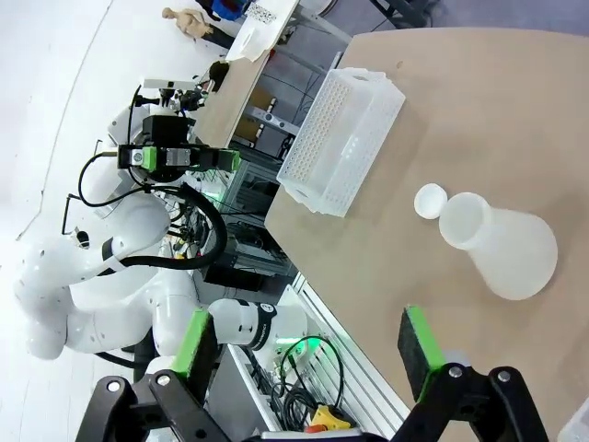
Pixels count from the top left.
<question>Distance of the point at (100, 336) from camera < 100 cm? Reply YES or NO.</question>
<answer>YES</answer>
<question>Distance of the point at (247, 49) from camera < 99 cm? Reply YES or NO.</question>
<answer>NO</answer>
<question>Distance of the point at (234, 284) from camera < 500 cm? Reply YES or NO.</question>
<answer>YES</answer>
